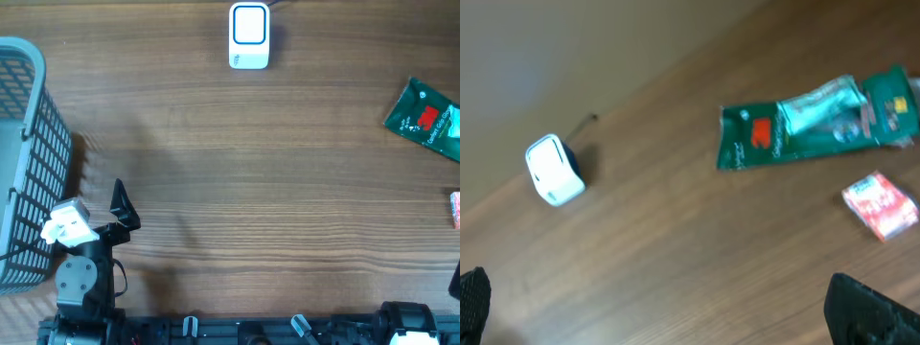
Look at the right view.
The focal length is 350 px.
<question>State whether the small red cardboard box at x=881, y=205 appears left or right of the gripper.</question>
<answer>I'd say right.</answer>
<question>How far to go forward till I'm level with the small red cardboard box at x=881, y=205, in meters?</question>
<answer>Around 0.299 m forward.</answer>
